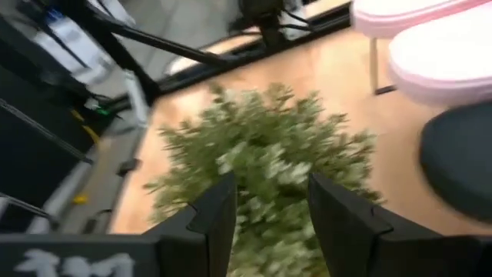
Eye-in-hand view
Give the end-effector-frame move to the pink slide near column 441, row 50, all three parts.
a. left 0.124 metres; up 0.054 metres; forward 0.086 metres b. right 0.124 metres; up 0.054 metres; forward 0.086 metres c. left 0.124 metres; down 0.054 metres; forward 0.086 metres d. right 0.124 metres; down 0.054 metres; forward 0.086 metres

b

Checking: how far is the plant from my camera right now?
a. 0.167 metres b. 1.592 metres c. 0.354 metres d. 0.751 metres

a

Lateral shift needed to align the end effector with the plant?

left 0.002 metres

